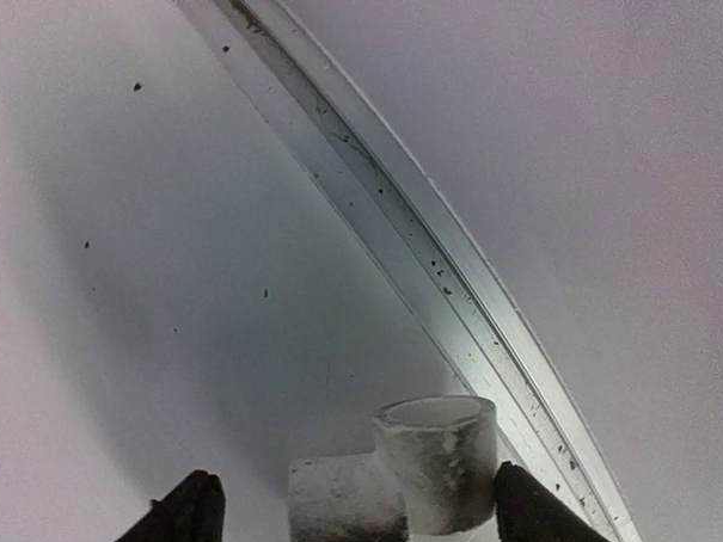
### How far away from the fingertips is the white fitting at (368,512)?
My estimate: 0.006m.

